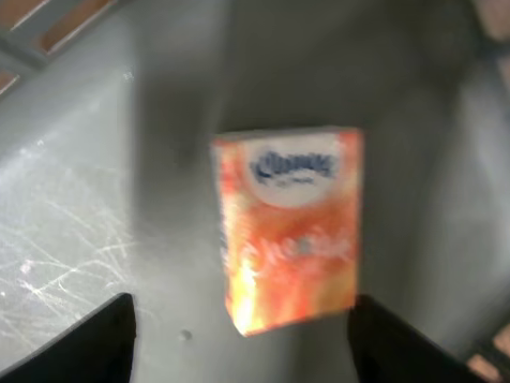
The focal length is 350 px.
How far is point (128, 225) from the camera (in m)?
0.139
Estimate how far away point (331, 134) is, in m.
0.120
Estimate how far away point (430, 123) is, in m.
0.163
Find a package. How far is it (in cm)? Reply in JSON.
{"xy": [287, 173], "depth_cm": 11.9}
